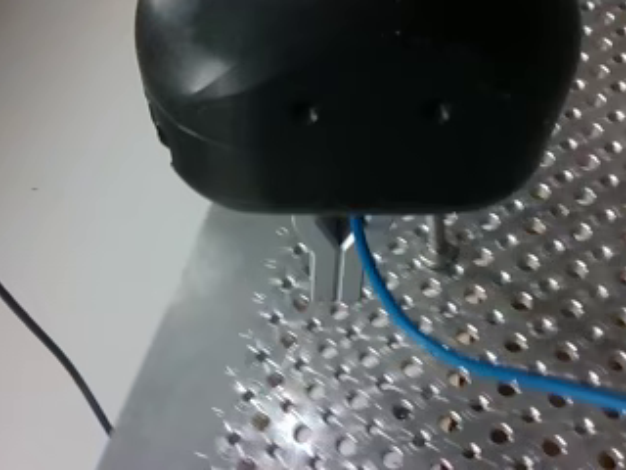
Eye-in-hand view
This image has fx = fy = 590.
### What's the 3D distance point (x=601, y=326) to point (x=241, y=232)? No need to be exact.
around 179 mm

### depth from camera for point (x=601, y=326)
No need to be exact.
around 256 mm

### How far back from the lens is point (x=535, y=296)? No need to be exact.
around 269 mm

### Camera distance of point (x=233, y=214)? No need to be exact.
around 331 mm

### what depth is point (x=241, y=232) at
No need to be exact.
around 324 mm

